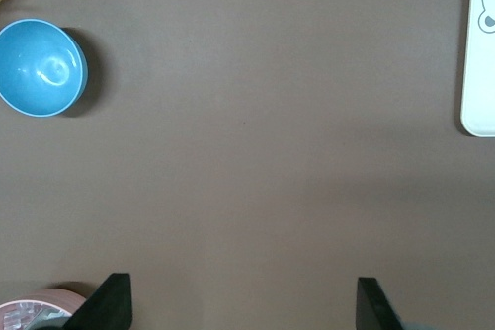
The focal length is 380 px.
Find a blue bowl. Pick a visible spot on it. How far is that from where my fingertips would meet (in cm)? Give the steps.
Where the fingertips would meet: at (244, 296), depth ≈ 16.4 cm
Blue bowl: at (39, 67), depth ≈ 56.7 cm
Ahead = object depth − fingertip depth = 56.7 − 16.4 = 40.3 cm
Right of the fingertips ≈ -33.3 cm
Down from the fingertips ≈ -18.7 cm
Straight-line distance = √(ahead² + right² + down²) = √(40.3² + (-33.3)² + (-18.7)²) = 55.5 cm
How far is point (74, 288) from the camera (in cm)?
64.7
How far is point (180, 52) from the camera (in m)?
0.577
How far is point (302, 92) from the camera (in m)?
0.585
